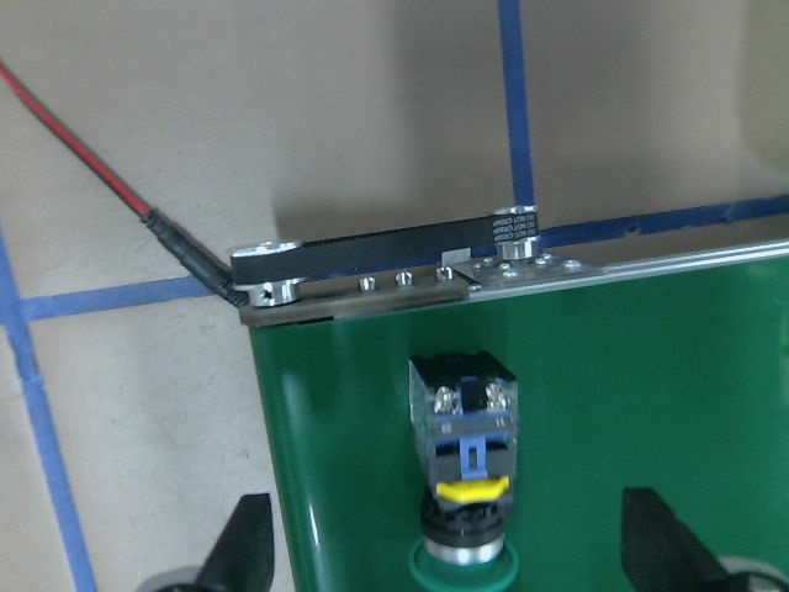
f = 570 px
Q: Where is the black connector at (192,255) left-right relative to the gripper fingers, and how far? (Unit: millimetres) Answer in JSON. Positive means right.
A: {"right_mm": -104}
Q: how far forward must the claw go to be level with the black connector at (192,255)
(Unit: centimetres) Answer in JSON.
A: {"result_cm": 10.1}
